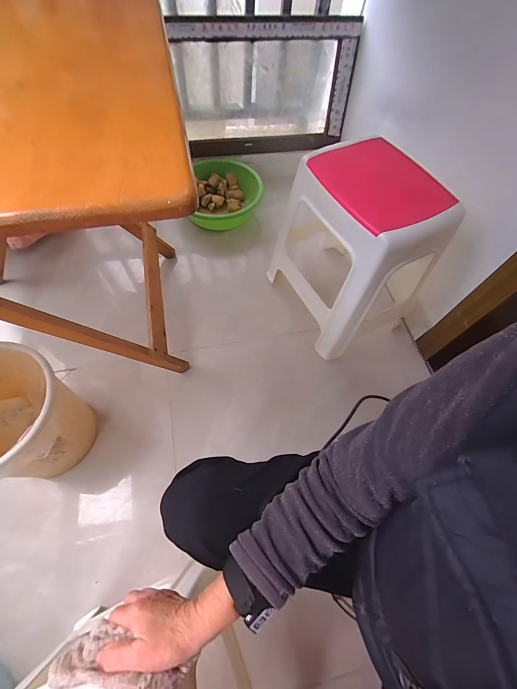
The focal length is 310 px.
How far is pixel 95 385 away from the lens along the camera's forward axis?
0.860 m

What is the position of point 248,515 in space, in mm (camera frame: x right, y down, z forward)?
(-12, 204, 365)

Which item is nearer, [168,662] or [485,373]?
[485,373]

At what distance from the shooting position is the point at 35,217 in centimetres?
24.0

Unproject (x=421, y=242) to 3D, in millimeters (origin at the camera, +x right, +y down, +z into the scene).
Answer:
(330, -205, 617)

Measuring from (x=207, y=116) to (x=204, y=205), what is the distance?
0.989ft

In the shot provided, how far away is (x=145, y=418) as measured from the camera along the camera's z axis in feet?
2.697

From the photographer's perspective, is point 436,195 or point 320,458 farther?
point 436,195

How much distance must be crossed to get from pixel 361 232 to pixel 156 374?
2.105 feet

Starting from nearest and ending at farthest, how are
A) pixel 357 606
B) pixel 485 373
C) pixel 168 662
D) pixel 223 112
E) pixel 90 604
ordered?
pixel 485 373, pixel 168 662, pixel 357 606, pixel 90 604, pixel 223 112

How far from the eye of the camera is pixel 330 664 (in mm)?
601

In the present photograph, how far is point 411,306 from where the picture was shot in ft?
2.953

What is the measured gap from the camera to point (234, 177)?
1.190 meters

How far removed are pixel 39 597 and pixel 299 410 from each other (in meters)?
0.708

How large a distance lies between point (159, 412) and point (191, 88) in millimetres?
1059

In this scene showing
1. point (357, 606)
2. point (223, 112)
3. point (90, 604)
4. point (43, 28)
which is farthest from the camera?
point (223, 112)

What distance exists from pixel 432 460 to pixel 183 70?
127.0 centimetres

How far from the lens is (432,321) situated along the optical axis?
2.863ft

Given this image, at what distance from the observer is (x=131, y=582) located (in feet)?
2.174

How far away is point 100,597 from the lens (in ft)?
2.107

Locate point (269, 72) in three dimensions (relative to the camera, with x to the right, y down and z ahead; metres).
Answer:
(0.036, -0.912, 1.025)

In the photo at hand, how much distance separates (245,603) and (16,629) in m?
0.633

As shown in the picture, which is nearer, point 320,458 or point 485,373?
point 485,373
